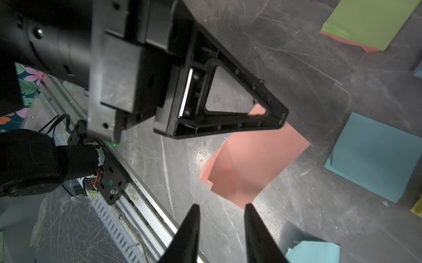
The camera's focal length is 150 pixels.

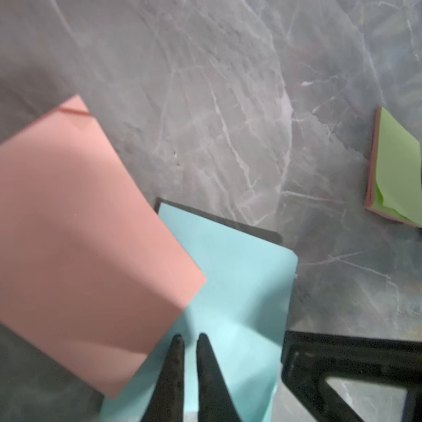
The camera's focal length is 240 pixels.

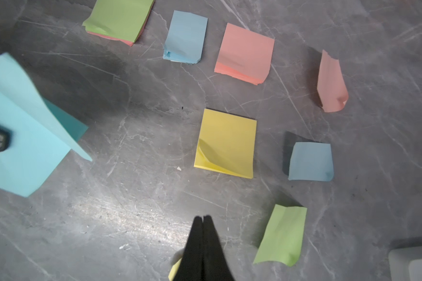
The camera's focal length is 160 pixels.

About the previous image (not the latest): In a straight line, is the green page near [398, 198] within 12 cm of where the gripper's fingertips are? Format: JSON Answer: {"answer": false}
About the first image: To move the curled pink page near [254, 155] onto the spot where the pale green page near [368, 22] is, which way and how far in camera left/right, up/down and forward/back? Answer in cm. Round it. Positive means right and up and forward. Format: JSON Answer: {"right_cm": 16, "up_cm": 14, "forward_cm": 6}
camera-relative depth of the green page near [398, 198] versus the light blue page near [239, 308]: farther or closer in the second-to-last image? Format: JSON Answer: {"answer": "farther"}
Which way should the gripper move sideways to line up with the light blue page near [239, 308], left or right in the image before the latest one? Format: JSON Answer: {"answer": "right"}
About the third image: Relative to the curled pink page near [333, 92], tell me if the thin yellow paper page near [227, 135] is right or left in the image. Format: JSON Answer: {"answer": "left"}
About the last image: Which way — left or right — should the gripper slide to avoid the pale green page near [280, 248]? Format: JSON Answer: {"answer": "left"}
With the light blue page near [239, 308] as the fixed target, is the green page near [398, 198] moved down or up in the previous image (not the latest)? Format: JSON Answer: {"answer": "down"}
